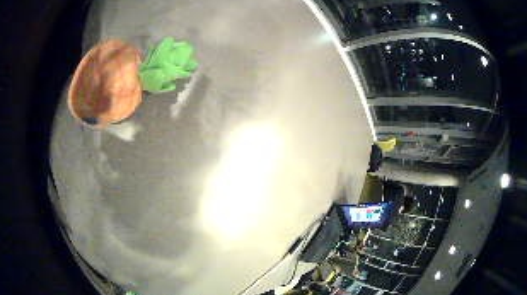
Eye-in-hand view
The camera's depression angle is 55 degrees.
